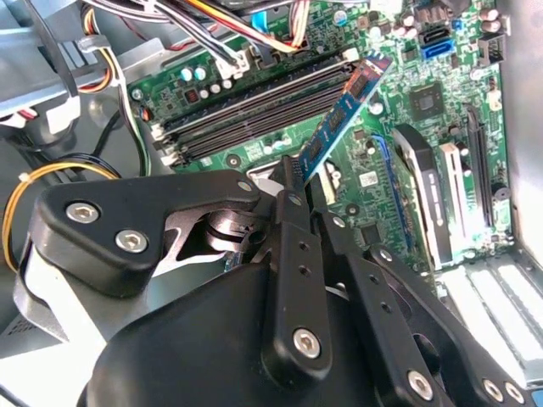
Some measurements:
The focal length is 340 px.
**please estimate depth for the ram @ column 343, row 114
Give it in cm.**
about 15.4 cm

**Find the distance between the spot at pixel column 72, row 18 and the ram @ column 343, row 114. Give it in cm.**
about 16.6 cm

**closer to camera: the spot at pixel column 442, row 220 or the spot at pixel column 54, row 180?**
the spot at pixel column 442, row 220

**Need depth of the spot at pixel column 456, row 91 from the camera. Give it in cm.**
about 22.8 cm

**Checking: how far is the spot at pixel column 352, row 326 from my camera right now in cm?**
about 8.4 cm

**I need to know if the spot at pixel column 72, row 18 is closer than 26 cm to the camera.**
yes

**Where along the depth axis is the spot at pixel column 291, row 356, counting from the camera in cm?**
about 6.2 cm

